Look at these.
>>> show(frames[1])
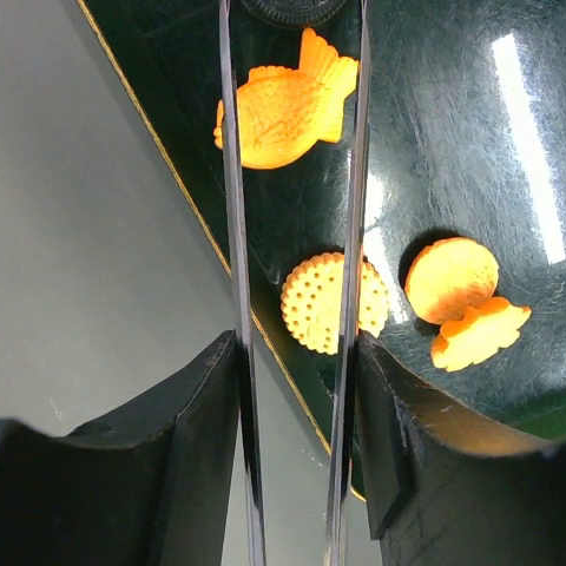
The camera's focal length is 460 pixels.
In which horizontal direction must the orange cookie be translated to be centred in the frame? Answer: Left.
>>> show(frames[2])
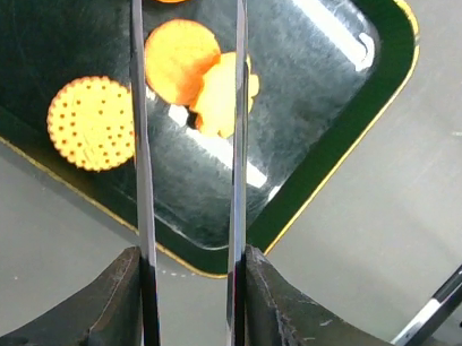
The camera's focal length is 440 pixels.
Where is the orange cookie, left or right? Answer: Left.
